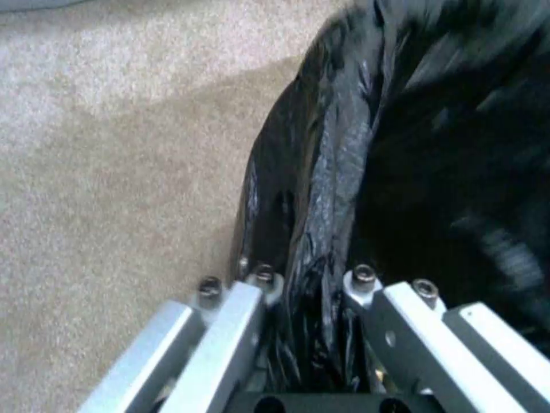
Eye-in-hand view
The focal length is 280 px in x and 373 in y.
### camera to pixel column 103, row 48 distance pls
34.6 cm

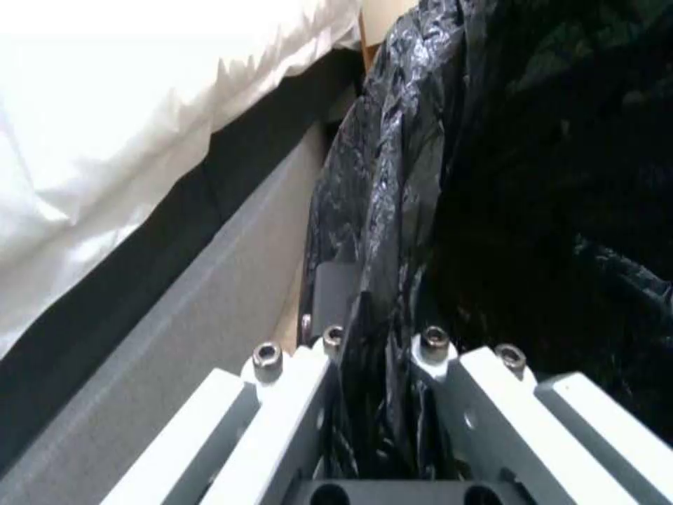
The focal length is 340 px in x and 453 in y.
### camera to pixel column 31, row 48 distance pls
26.6 cm

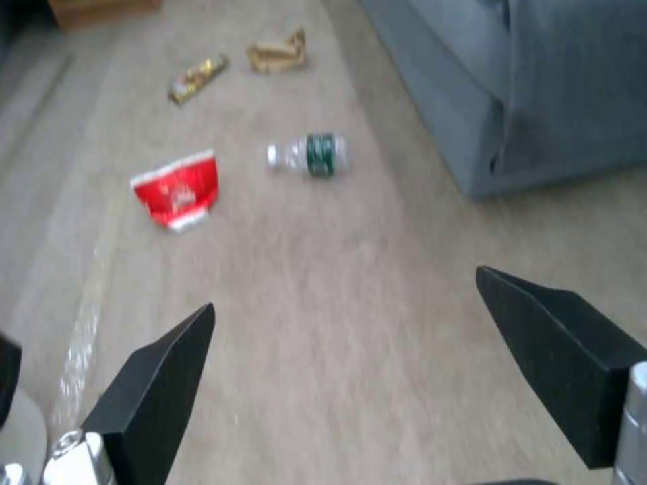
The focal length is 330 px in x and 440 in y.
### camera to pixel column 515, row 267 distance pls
54.8 cm

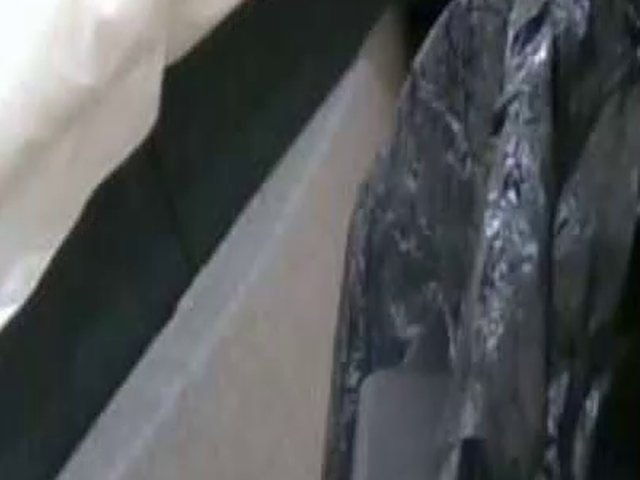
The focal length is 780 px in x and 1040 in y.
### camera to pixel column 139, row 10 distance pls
43.9 cm

